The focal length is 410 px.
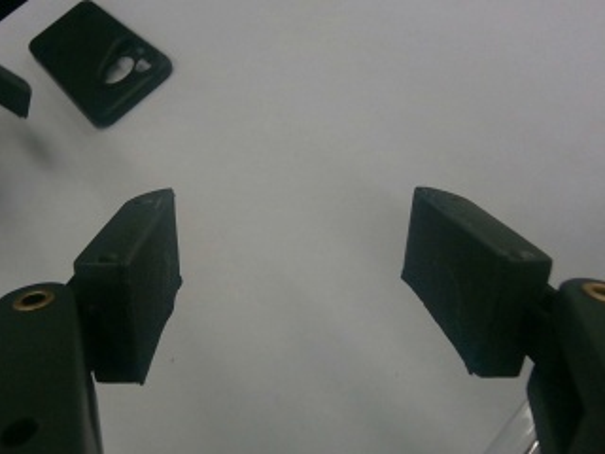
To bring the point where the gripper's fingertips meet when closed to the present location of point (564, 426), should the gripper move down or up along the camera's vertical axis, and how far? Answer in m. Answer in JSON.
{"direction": "down", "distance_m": 0.025}

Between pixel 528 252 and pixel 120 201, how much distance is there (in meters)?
0.252

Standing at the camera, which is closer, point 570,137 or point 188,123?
point 570,137

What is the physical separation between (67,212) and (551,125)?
302mm

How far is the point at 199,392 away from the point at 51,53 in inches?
13.13

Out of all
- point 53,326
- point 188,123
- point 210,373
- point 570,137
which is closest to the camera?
point 53,326

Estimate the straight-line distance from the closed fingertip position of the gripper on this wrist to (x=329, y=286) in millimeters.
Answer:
104

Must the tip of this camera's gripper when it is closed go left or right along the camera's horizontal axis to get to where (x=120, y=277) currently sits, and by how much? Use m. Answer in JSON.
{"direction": "left", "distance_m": 0.031}

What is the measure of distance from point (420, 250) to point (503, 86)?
187mm

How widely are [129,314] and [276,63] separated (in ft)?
0.858

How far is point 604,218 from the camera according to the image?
201mm

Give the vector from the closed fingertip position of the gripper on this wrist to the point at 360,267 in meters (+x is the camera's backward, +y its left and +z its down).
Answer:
(-0.101, -0.031, 0.014)

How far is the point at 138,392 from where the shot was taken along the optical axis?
0.206m

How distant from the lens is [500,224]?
0.294 feet

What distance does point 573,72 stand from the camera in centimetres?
24.1

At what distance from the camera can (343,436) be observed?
0.180 metres

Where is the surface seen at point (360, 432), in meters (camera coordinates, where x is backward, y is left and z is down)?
(-0.179, -0.024, 0.088)

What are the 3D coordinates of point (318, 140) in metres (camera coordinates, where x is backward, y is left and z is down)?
(-0.257, -0.009, -0.053)

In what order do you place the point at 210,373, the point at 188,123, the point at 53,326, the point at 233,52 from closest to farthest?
1. the point at 53,326
2. the point at 210,373
3. the point at 188,123
4. the point at 233,52

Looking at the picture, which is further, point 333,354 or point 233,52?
point 233,52

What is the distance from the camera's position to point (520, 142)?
22.8 cm

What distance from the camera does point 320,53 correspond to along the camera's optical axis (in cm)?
29.2

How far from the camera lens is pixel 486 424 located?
6.79 inches

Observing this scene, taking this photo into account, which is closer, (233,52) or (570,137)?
(570,137)

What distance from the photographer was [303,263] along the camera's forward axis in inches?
8.70

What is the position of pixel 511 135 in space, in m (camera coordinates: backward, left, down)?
(-0.231, -0.111, -0.049)

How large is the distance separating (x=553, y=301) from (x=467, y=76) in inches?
8.36
